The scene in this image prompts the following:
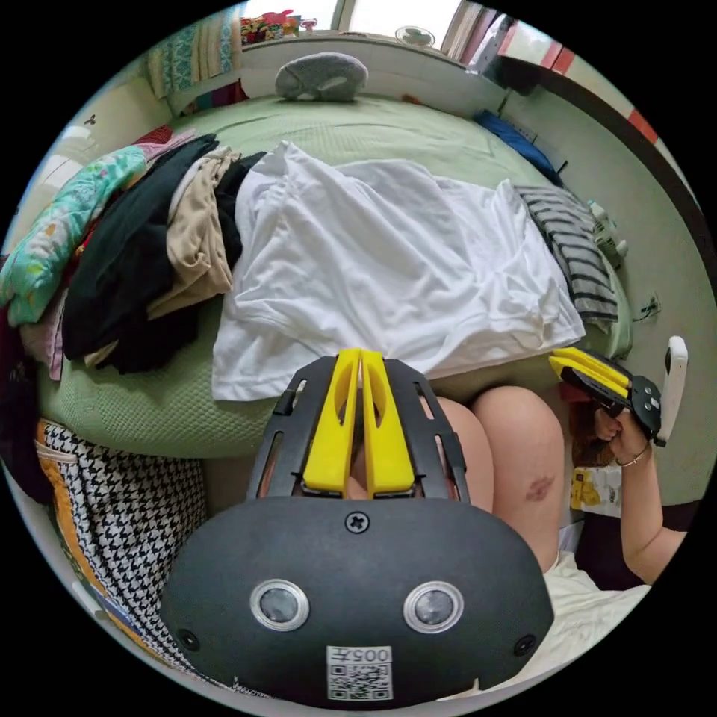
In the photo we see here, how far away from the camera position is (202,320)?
199 millimetres

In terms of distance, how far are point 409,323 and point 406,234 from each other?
0.130 meters

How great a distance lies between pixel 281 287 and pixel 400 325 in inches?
5.36

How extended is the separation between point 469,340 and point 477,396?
82 millimetres

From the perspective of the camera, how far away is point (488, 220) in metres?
0.289

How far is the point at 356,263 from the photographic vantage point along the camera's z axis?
223 mm

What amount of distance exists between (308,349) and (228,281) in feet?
0.364

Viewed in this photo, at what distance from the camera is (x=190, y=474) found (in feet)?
1.409

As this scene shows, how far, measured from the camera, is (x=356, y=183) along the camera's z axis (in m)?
0.234

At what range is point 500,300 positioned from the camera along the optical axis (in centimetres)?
24.6

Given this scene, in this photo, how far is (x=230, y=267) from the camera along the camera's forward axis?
0.192m

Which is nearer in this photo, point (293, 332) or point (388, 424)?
point (388, 424)

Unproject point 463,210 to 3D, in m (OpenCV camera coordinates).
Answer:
(0.183, -0.274, 0.288)

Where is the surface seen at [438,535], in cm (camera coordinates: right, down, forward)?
(2.1, 4.6, 4.3)

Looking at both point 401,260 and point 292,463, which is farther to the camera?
point 401,260

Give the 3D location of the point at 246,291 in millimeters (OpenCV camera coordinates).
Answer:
(-120, -75, 192)

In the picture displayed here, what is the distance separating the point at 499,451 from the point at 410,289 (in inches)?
8.26

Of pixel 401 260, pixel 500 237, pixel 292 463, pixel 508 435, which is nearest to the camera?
pixel 292 463

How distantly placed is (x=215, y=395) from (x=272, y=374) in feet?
0.227

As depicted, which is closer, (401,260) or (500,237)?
(401,260)

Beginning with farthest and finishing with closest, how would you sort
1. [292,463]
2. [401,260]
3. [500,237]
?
[500,237], [401,260], [292,463]

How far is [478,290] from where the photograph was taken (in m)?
0.243

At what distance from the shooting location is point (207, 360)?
194 millimetres
